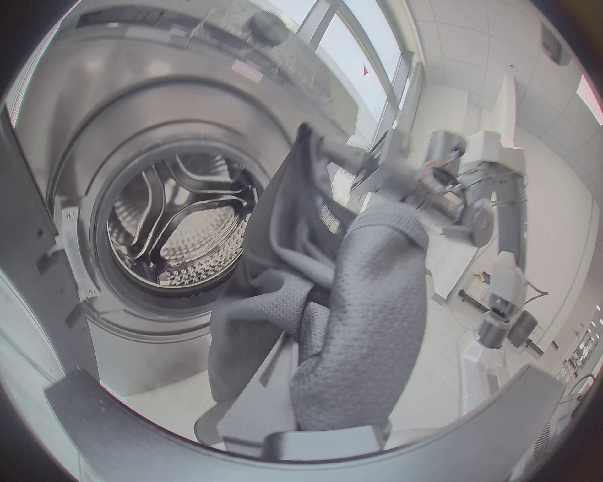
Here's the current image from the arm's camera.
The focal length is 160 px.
What is the distance between the camera and point (154, 264)?
1: 74.9 centimeters
2: 22.8 centimeters
3: 135.7 centimeters
4: 41.4 centimeters

4

What is the distance between the camera and point (161, 211)?
1: 36.3 centimeters
2: 120.0 centimeters
3: 66.0 centimeters

1

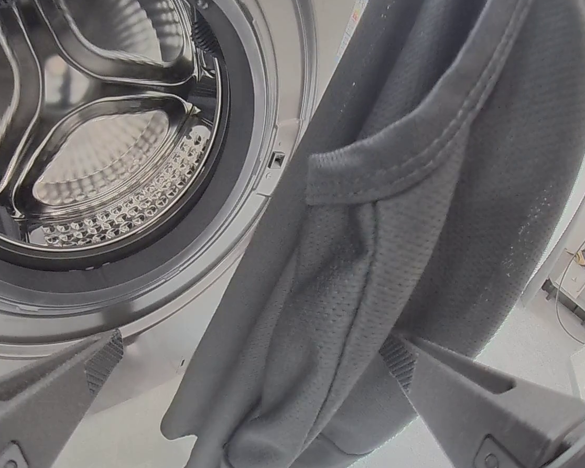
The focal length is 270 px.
What is the distance between the camera and point (269, 174)?
1: 32.4 centimeters
2: 17.4 centimeters

1

What is the distance between the camera and point (244, 110)?
1: 17.4 centimeters
2: 24.8 centimeters
3: 50.2 centimeters
4: 35.3 centimeters

2

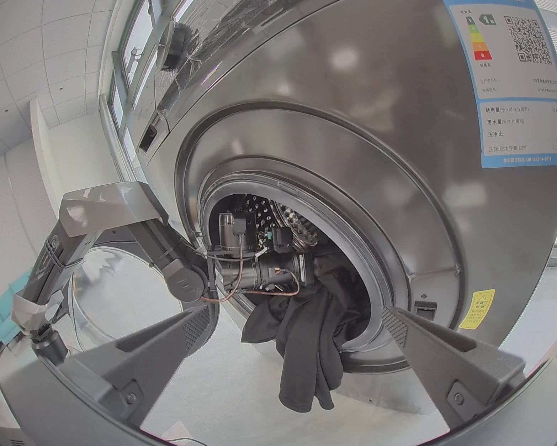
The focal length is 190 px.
What is the distance between the camera and point (284, 152)?
1: 36.5 centimeters
2: 14.8 centimeters
3: 23.3 centimeters

2

What is the distance between the camera and point (306, 198)?
1: 29.9 centimeters
2: 15.5 centimeters

2

